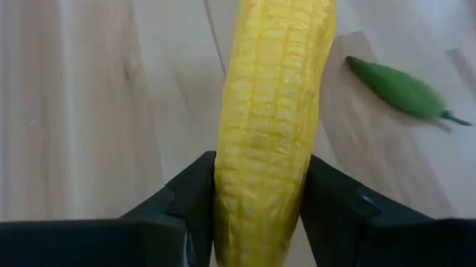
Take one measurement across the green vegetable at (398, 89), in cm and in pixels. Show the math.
Physical size: about 7.3 cm
Opposite edges: (348, 64), (470, 125)
Size in the image = sqrt((470 - 348)^2 + (125 - 64)^2) = 136 px
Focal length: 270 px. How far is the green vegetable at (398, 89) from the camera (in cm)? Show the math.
Depth = focal length * physical size / size in the image = 270 * 7.3 / 136 = 14.5 cm
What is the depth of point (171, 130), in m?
0.145
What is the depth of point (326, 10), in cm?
9.2
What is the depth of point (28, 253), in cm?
3.6
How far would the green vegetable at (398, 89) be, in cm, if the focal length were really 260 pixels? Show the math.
Depth = focal length * physical size / size in the image = 260 * 7.3 / 136 = 14.0 cm
